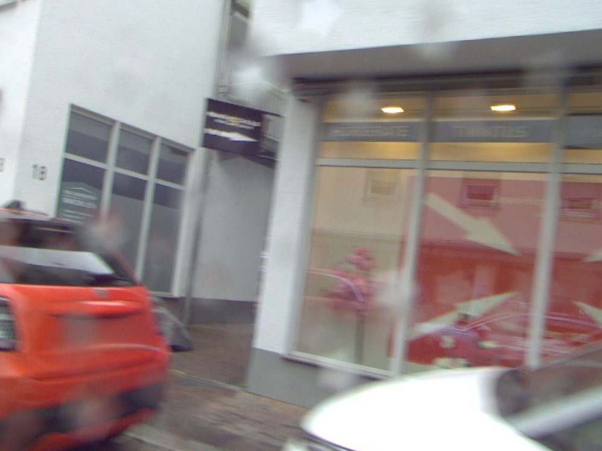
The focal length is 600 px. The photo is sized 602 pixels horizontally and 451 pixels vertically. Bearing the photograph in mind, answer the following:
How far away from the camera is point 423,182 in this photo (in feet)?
19.3

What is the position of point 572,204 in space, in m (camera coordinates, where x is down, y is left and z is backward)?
(-0.19, -2.65, -6.24)

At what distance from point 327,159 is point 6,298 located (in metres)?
4.59

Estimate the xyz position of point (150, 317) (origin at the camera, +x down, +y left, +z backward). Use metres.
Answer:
(0.57, 0.97, -3.75)

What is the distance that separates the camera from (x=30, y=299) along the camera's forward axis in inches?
113

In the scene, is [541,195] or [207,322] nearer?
[541,195]

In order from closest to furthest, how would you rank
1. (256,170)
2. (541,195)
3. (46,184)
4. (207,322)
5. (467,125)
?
(467,125)
(541,195)
(46,184)
(207,322)
(256,170)

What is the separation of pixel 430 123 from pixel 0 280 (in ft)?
14.1

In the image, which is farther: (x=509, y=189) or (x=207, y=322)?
(x=207, y=322)

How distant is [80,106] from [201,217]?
307cm

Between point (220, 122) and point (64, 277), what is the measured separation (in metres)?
3.18

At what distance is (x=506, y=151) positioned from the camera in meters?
6.58

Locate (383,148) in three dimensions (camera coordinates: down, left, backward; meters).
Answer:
(-0.85, -0.92, -7.07)

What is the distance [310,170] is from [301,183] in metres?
0.16

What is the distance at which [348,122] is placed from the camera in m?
7.28

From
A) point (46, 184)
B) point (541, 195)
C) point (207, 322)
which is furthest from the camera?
point (207, 322)

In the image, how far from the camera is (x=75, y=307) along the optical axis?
3056mm

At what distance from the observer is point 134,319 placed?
139 inches

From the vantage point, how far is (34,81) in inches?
317

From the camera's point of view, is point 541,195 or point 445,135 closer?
point 445,135

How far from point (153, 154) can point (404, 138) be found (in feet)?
17.6

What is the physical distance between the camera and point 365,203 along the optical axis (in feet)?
23.2

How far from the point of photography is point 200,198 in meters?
11.1
